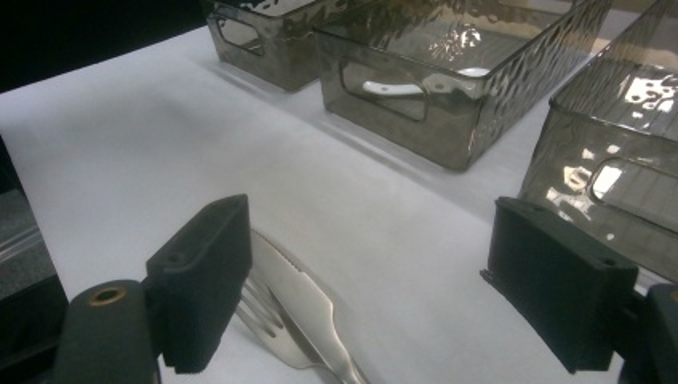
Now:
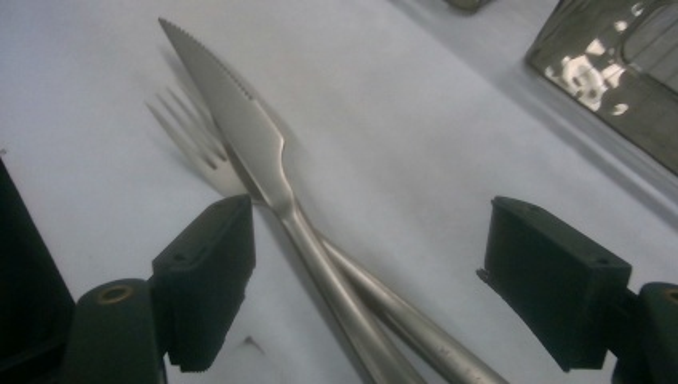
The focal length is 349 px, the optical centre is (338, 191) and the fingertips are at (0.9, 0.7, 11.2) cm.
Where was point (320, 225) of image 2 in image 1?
[376, 381]
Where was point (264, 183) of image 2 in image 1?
[321, 347]
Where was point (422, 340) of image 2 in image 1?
out of view
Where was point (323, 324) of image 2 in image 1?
out of view
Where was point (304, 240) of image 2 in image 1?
out of view
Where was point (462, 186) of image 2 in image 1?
[495, 324]
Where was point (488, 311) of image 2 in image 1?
out of view
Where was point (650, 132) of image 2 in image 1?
[644, 250]
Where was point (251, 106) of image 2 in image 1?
[301, 277]
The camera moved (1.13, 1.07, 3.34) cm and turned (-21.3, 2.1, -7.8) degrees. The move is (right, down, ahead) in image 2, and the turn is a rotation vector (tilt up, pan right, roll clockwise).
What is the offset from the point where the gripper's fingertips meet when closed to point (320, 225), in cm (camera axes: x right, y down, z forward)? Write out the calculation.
Match in image 1: (376, 381)
Lens distortion: small
Corrected for the turn = (376, 381) rotated by (21.3, -2.1, 7.8) degrees = (345, 238)
Parallax in x = 345 − 320 = 25 px
Pixels from centre = 345 − 338 = 7 px
Depth = (focal length × move right − pixels from centre × move ahead) / parallax = (349 × 1.13 − 7 × 3.34) / 25 = (394.37 − 23.38) / 25 = 370.99 / 25 = 14.8 cm
Right of the camera = (x − centre x) × depth / focal length = (320 − 338) × 14.8 / 349 = -0.8 cm
Down from the camera = (y − centre y) × depth / focal length = (225 − 191) × 14.8 / 349 = 1.4 cm
Offset = (right, down, depth) − fingertips = (-0.8, 1.4, 14.8) − (0.9, 0.7, 11.2) = (-1.7, 0.7, 3.6) cm
Between the fingers? no
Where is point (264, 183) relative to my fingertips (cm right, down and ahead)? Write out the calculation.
Match in image 1: (321, 347)
Lens distortion: small
Corrected for the turn = (321, 347) rotated by (21.3, -2.1, 7.8) degrees = (299, 204)
Parallax in x = 299 − 264 = 35 px
Pixels from centre = 299 − 338 = -39 px
Depth = (focal length × move right − pixels from centre × move ahead) / parallax = (349 × 1.13 − (-39) × 3.34) / 35 = (394.37 − (-130.26)) / 35 = 524.63 / 35 = 15.0 cm
Right of the camera = (x − centre x) × depth / focal length = (264 − 338) × 15.0 / 349 = -3.2 cm
Down from the camera = (y − centre y) × depth / focal length = (183 − 191) × 15.0 / 349 = -0.3 cm
Offset = (right, down, depth) − fingertips = (-3.2, -0.3, 15.0) − (0.9, 0.7, 11.2) = (-4.1, -1.0, 3.8) cm
Between the fingers? no
